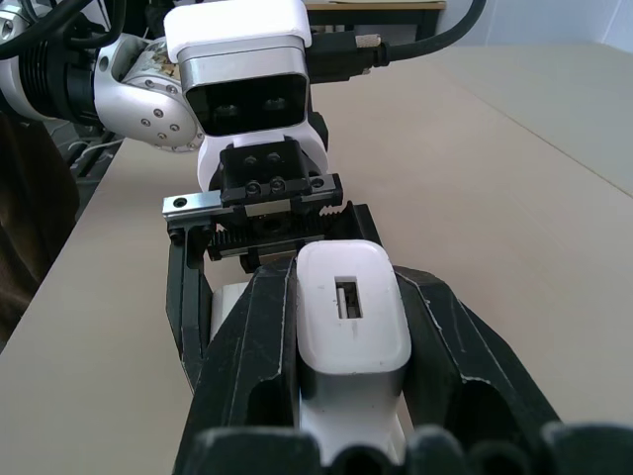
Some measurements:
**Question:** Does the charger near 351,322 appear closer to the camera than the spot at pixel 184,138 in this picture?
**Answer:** yes

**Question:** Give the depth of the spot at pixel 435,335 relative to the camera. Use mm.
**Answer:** Around 66 mm.

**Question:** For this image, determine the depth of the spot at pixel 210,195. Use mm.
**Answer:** It's 164 mm away.

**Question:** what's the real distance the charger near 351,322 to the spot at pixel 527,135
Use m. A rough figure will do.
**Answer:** That's roughly 0.38 m.

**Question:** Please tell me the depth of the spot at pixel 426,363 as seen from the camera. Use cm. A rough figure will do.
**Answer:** I'd estimate 7 cm.

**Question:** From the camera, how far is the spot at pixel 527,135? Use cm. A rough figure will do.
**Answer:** About 38 cm from the camera.

